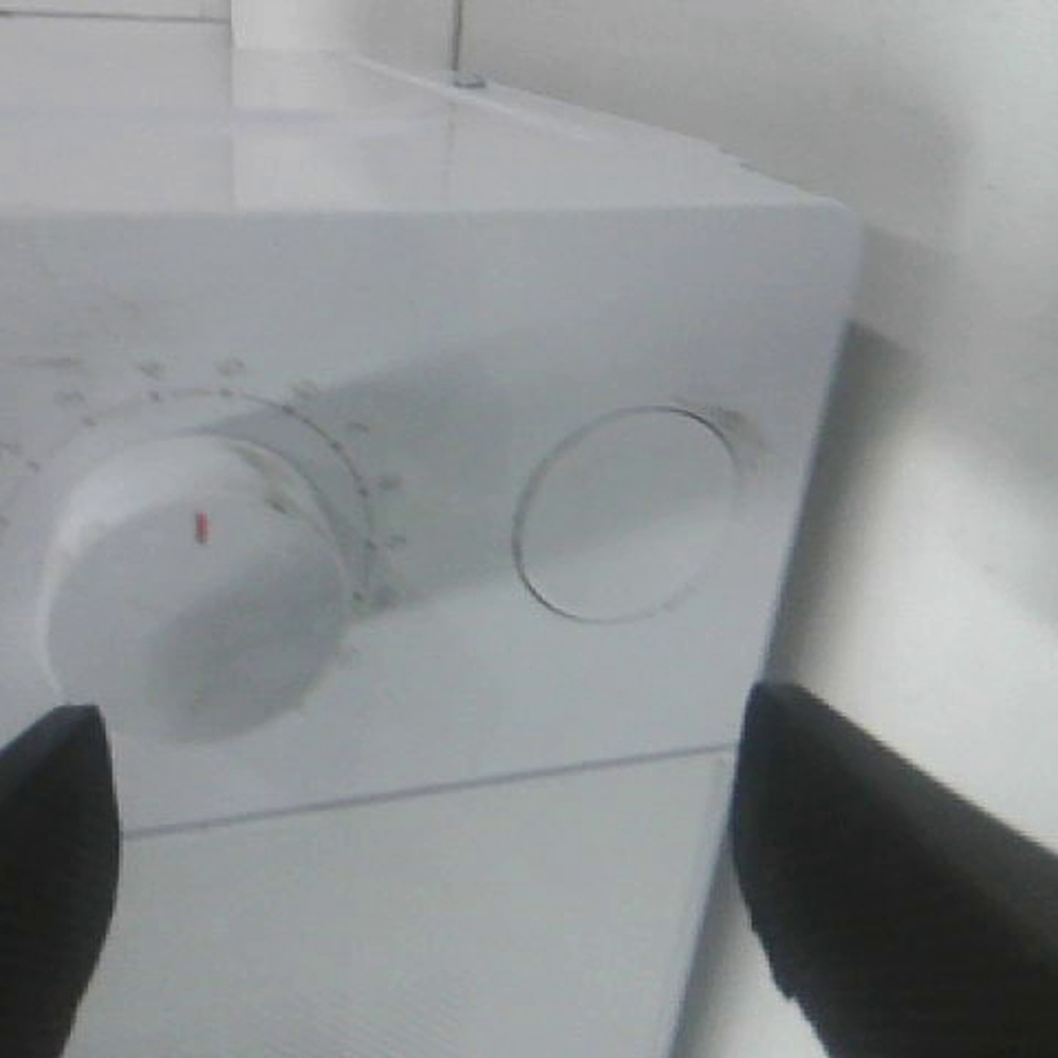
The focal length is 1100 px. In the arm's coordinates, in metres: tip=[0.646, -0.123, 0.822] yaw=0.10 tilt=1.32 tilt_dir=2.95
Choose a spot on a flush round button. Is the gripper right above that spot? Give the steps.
Flush round button: at (627, 512)
Spot straight below the gripper: (1023, 722)
Gap right in the image ~ -0.029 m
Gap up in the image ~ 0.025 m
Image right, in the arm's axes = (cos(yaw), sin(yaw)) = (cos(0.10), sin(0.10)) = (0.995, 0.100)
Image up, in the arm's axes = (-sin(yaw), cos(yaw)) = (-0.100, 0.995)
Move = gap right * image right + gap up * image up = -0.029 * (0.995, 0.100) + 0.025 * (-0.100, 0.995) = (-0.031, 0.022) m
Goal = tip + move = (0.646, -0.123) + (-0.031, 0.022) = (0.615, -0.101) m
Length of the move = sqrt((-0.031)**2 + 0.022**2) = 0.038 m
Lined up (within 0.02 m)? 0.038 >= 0.02, so no
